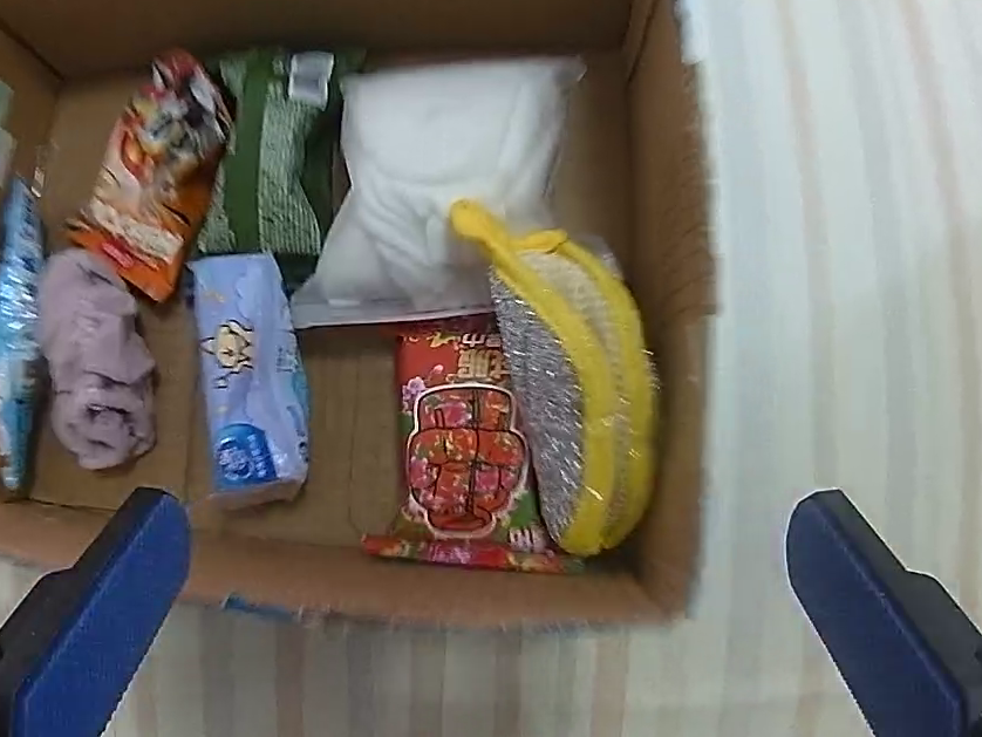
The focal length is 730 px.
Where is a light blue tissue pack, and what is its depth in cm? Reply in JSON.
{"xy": [246, 395], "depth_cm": 28.4}
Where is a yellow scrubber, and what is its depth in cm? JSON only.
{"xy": [586, 382], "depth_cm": 25.7}
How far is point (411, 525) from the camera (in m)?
0.294
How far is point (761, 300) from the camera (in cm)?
29.3
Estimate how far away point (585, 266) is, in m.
0.278
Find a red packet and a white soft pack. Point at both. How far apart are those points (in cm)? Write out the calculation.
Red packet: pixel (462, 430), depth ≈ 29.5 cm
White soft pack: pixel (449, 172), depth ≈ 29.8 cm
Offset in the image plane ≈ 10.7 cm
Depth offset = 29.8 − 29.5 = 0.3 cm
Distance = √(offset in the image plane² + depth offset²) = √(10.7² + 0.3²) = 10.7 cm
